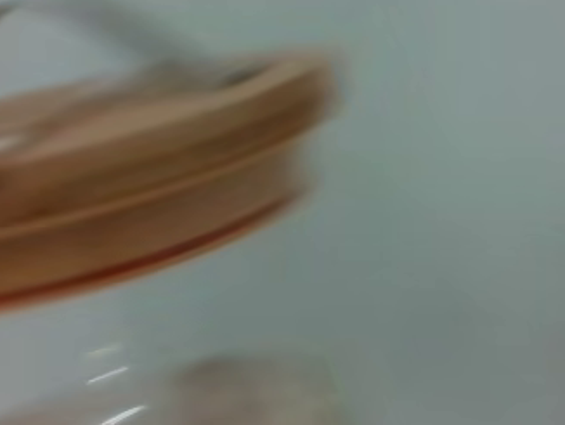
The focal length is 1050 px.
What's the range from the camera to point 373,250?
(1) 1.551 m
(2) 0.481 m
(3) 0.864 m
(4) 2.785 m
2
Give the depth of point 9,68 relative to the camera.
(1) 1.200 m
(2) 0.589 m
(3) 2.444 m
2
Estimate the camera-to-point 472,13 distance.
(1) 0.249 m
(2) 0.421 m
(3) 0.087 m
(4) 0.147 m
2
